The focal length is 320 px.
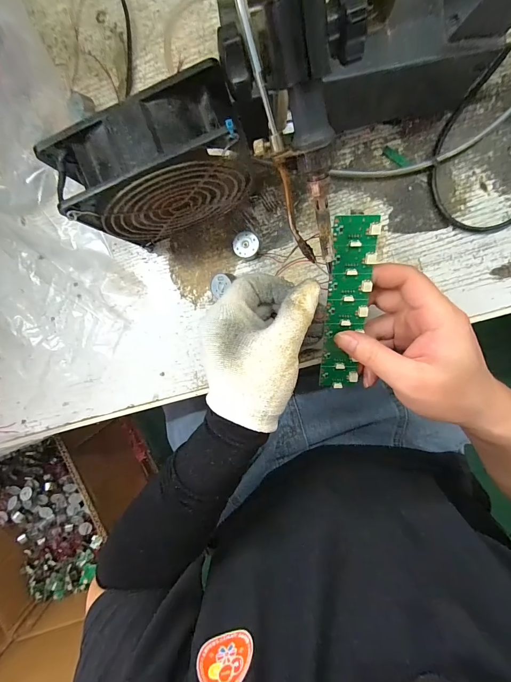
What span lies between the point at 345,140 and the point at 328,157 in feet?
0.473

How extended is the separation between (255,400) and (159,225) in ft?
0.530

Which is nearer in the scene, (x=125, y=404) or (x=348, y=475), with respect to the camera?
(x=125, y=404)

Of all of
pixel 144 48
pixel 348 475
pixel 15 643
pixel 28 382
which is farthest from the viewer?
pixel 15 643

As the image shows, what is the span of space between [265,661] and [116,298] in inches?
12.09

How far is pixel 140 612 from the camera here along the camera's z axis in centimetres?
25.3

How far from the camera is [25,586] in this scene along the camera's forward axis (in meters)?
0.598

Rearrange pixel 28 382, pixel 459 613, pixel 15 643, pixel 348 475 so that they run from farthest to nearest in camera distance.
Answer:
pixel 15 643 > pixel 348 475 > pixel 28 382 > pixel 459 613

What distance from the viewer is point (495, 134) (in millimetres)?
268

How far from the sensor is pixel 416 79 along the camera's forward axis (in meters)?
0.265

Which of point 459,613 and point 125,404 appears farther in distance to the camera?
point 125,404

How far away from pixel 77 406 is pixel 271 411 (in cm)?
22.0

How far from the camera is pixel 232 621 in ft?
0.792

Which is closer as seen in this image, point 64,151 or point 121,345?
point 64,151

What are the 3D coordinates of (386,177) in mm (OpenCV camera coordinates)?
(117, -144, 282)

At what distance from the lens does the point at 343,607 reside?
0.227 meters

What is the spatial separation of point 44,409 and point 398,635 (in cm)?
35.7

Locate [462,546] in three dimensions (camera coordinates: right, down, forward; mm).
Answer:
(163, 162, 251)

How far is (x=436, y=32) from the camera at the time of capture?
8.03 inches

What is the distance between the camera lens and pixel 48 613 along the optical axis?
592mm

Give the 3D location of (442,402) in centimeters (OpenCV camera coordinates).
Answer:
(12.8, 4.2, 21.7)

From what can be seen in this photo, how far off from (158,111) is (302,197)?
14.8 centimetres

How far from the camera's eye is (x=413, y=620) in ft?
0.704
